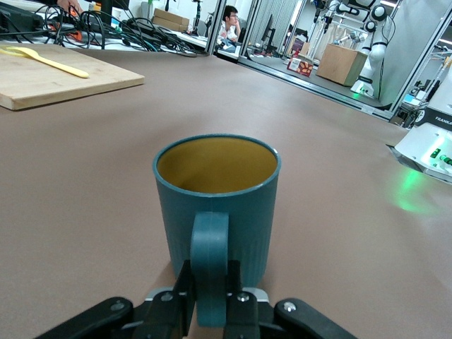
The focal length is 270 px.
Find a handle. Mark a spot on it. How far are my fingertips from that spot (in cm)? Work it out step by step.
Where the fingertips would meet: at (211, 276), depth ≈ 16.4 cm
Handle: at (210, 227), depth ≈ 13.9 cm
Forward = object depth - fingertip depth = 13.9 - 16.4 = -2.5 cm
Right of the fingertips ≈ 0.1 cm
Down from the fingertips ≈ -3.4 cm
Total distance = sqrt(forward^2 + right^2 + down^2) = sqrt((-2.5)^2 + 0.1^2 + (-3.4)^2) = 4.2 cm
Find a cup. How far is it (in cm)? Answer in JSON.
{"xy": [217, 179], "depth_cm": 21.9}
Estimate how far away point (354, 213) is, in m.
0.382
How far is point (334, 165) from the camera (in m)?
0.536
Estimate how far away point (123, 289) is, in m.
0.184
